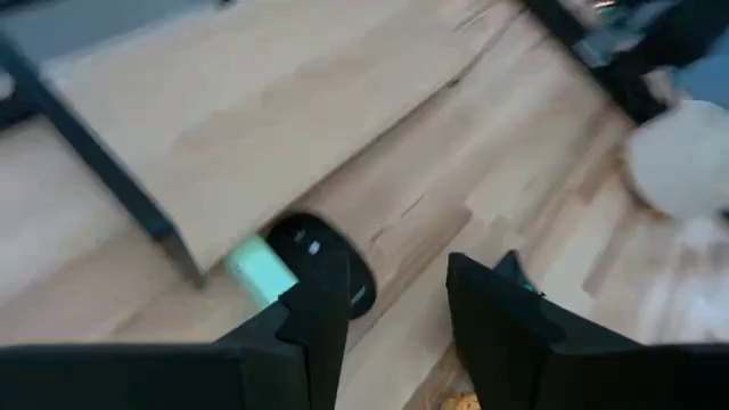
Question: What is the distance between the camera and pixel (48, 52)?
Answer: about 33.4 cm

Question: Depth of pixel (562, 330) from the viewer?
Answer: about 6.2 cm

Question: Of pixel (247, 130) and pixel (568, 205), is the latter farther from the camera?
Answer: yes

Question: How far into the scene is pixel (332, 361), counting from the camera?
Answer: about 7.8 cm

